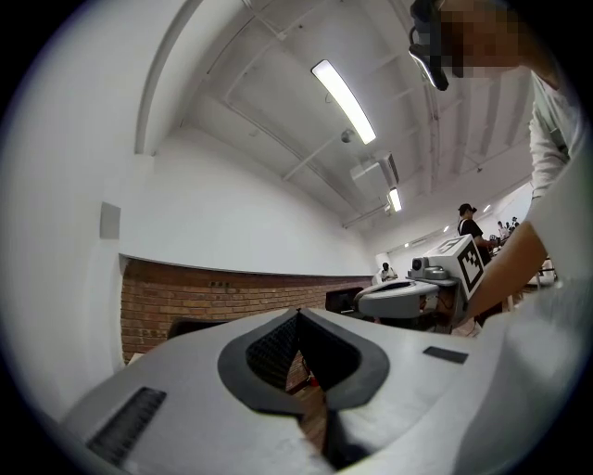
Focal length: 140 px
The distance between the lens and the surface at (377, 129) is 1.99 m.
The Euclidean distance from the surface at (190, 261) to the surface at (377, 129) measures 3.37 m.
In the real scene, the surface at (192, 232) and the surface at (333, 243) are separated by 2.67 m, point to point.
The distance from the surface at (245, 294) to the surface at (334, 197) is 2.89 m.
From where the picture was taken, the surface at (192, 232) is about 1.08 m away.
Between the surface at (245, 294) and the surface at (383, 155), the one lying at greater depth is the surface at (383, 155).
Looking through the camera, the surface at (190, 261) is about 1.00 m away.
